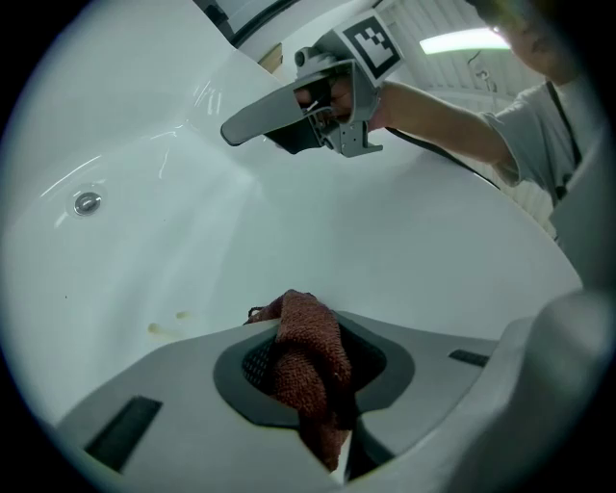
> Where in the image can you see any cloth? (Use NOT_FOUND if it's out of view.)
column 308, row 359
